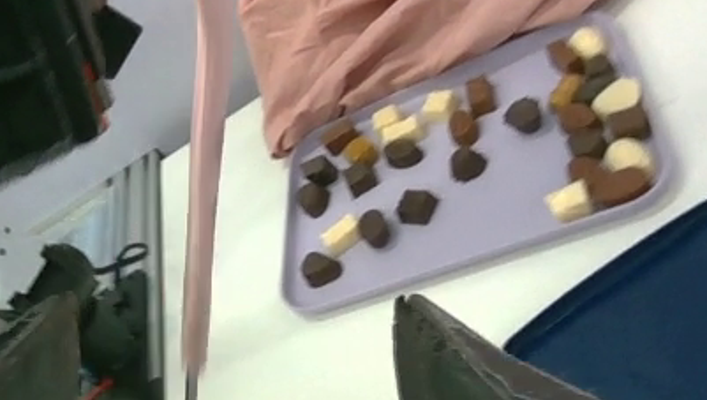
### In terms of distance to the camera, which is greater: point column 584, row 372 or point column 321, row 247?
Point column 321, row 247.

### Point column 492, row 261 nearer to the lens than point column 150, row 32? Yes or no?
Yes

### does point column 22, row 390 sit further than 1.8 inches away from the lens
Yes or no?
Yes

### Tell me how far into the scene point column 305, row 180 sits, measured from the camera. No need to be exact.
Depth: 29 inches.

